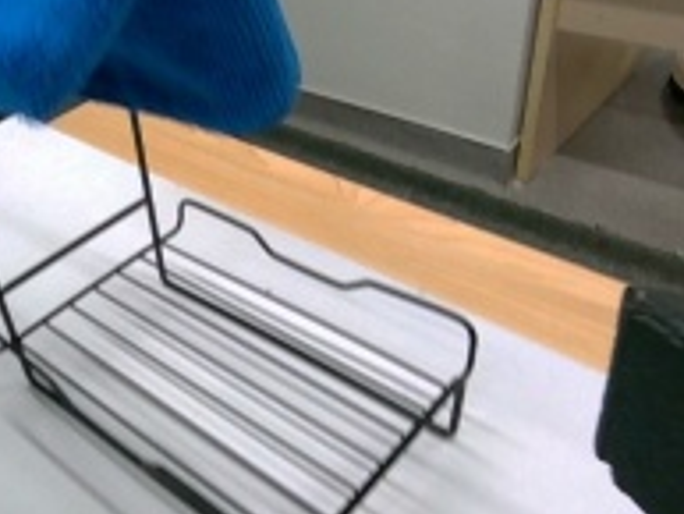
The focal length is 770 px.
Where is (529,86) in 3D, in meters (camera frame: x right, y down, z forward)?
(0.337, -0.315, 1.525)

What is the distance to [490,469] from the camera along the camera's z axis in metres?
0.366

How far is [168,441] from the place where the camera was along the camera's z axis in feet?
1.223

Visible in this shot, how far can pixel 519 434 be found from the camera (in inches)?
15.11

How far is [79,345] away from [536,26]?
1.228m

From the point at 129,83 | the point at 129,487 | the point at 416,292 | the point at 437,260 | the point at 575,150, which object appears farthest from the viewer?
the point at 575,150

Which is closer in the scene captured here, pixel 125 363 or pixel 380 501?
pixel 380 501

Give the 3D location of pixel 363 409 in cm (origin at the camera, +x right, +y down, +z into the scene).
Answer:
(0.9, 7.6, 39.2)

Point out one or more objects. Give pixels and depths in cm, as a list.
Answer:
- rack (239, 398): 39.6 cm

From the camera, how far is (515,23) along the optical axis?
1456 millimetres

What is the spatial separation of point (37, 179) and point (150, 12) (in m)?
0.419

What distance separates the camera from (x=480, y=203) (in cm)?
159.0

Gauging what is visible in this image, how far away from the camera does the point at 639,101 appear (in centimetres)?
189.0

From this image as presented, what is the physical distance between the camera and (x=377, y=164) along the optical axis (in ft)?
5.622

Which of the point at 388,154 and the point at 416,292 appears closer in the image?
the point at 416,292

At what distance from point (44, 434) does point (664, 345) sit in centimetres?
34.9

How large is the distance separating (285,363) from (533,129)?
49.24 inches

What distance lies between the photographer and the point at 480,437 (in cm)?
38.0
